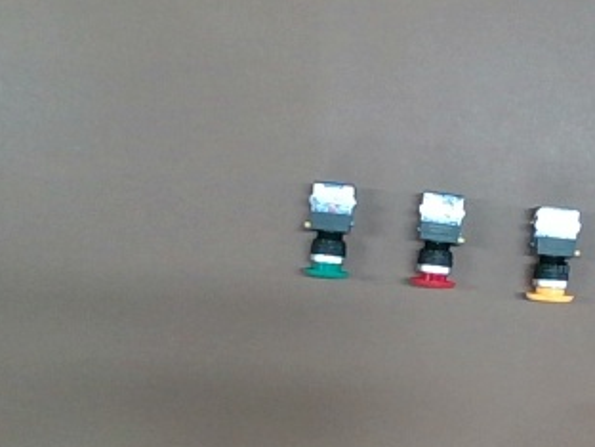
The camera is separated from point (531, 2) by 0.597 metres.
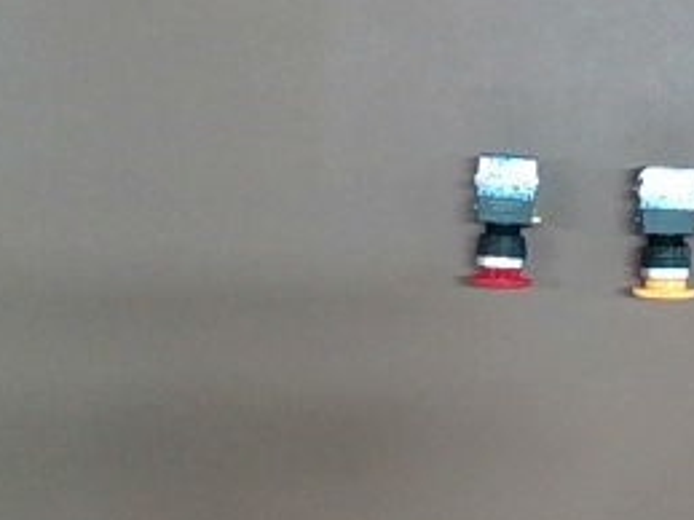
The camera is separated from point (191, 301) by 0.654 metres.
